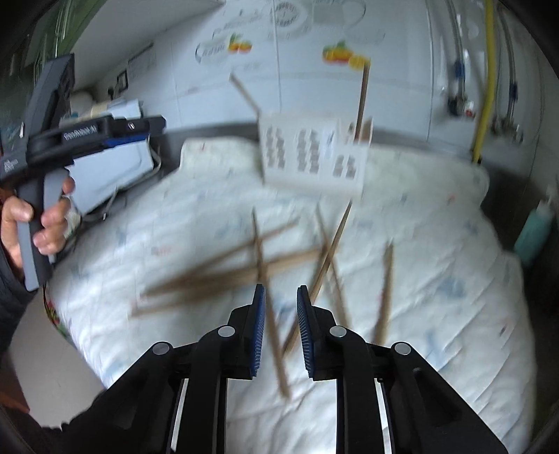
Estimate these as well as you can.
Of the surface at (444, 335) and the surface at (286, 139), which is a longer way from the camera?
the surface at (286, 139)
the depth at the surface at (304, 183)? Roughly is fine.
approximately 37 cm
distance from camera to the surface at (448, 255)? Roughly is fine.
approximately 23 cm
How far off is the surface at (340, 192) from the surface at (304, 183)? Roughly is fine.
approximately 6 cm
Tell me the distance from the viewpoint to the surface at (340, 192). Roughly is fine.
approximately 35 cm
